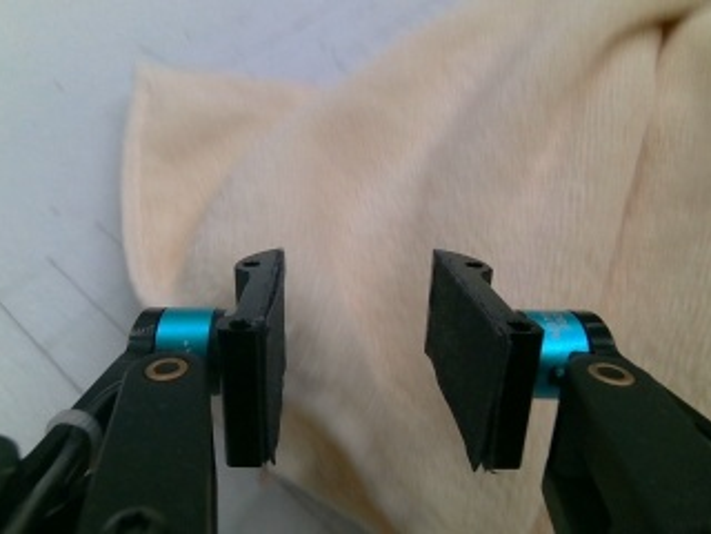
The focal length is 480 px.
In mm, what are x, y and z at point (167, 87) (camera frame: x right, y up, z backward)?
(-79, 75, -195)

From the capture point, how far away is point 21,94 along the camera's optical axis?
18.2 cm

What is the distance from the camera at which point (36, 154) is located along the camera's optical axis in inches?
6.68

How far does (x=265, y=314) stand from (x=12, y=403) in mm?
100

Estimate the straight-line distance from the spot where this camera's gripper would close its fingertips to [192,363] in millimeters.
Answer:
50

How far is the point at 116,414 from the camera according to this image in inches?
2.32

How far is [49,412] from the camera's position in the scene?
128mm

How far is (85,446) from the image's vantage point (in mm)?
61

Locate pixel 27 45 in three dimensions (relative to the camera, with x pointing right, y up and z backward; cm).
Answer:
(-14.4, 9.7, -19.8)

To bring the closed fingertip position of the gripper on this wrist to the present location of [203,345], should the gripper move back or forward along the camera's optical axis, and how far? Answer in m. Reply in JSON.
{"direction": "back", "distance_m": 0.035}

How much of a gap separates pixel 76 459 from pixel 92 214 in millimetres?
127

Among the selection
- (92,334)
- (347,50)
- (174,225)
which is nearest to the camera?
(92,334)

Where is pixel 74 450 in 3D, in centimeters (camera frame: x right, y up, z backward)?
(-3.6, -2.4, -5.9)

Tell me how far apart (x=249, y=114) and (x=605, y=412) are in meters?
0.175

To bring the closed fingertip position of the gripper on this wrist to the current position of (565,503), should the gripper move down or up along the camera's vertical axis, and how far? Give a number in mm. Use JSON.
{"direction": "down", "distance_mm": 26}

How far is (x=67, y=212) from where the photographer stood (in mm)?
161

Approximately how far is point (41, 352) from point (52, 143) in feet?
0.280

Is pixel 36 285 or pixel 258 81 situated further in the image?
pixel 258 81

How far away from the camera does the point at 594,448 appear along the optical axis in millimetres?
64

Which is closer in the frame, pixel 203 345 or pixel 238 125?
pixel 203 345

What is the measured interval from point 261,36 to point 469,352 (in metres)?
0.207

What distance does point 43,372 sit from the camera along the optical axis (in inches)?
5.23

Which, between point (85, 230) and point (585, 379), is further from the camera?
point (85, 230)

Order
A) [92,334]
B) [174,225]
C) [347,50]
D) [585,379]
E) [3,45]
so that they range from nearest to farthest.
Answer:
[585,379], [92,334], [174,225], [3,45], [347,50]

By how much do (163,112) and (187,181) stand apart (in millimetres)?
34

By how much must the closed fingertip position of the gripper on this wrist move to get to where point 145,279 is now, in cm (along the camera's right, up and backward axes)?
(-6.5, 0.4, -3.3)

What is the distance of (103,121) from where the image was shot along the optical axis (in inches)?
7.28
